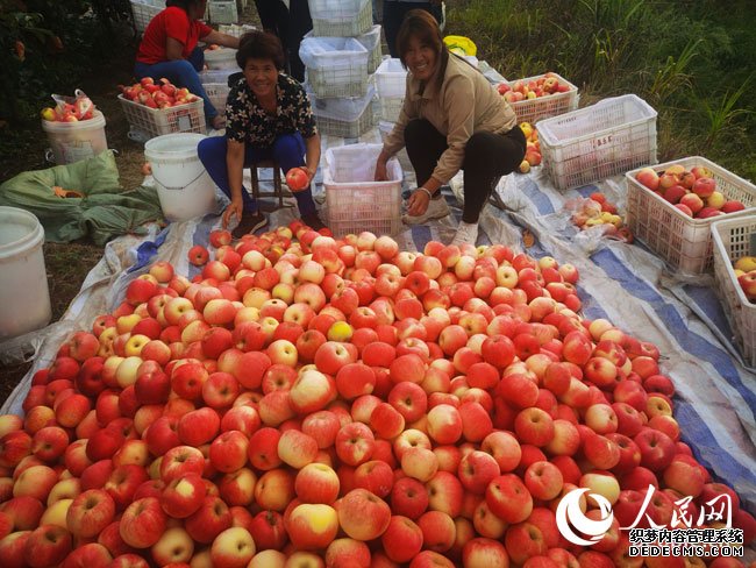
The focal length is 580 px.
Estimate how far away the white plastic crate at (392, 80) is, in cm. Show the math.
Opposite edges: (391, 57), (391, 97)
Physical size ≈ 33.5 cm
Size in the image = 97 - 57 = 40 px
Distance from the camera = focal length * physical size / size in the image = 580 * 33.5 / 40 = 485.8 cm
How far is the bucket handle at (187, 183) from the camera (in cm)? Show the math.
Opposite edges: (155, 185), (206, 175)
Physical size ≈ 35.6 cm
Size in the image = sqrt((206 - 155)^2 + (185 - 175)^2) = 52 px
Distance from the camera = focal length * physical size / size in the image = 580 * 35.6 / 52 = 397.1 cm
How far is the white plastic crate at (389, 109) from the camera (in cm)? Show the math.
Opposite edges: (391, 98), (391, 122)
Physical size ≈ 20.7 cm
Size in the image = 122 - 98 = 24 px
Distance from the camera = focal length * physical size / size in the image = 580 * 20.7 / 24 = 500.2 cm
